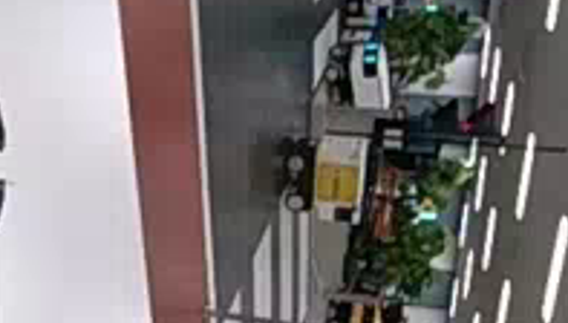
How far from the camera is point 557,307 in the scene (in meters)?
6.722

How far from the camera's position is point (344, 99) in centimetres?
755.0

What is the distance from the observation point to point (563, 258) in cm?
662.6

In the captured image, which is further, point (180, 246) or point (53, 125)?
point (180, 246)

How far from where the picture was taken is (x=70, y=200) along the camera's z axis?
446mm

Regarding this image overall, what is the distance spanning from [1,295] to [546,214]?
7826mm

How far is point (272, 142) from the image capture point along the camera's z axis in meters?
5.158

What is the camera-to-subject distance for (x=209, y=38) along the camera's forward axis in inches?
134.44

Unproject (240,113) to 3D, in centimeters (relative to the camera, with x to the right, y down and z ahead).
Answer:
(-30.3, -32.1, 420.9)

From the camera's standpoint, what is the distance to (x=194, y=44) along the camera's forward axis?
3232 millimetres

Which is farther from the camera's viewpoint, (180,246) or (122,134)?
(180,246)

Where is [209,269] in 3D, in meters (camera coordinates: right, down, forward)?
(-0.466, 0.660, 3.790)

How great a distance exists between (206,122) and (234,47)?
2.139 feet

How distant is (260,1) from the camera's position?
175.18 inches

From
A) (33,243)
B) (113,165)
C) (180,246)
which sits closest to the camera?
(33,243)

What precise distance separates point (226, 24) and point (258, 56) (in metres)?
0.823

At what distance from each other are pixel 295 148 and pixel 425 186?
23.510 feet

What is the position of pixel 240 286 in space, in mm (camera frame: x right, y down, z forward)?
(-324, 907, 4514)

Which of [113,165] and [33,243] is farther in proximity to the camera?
[113,165]

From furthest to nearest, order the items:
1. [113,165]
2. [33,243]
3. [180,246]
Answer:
[180,246] → [113,165] → [33,243]

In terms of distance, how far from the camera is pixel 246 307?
4.664m

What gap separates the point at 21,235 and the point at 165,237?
9.197 feet

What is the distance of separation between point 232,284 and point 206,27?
1.830 m
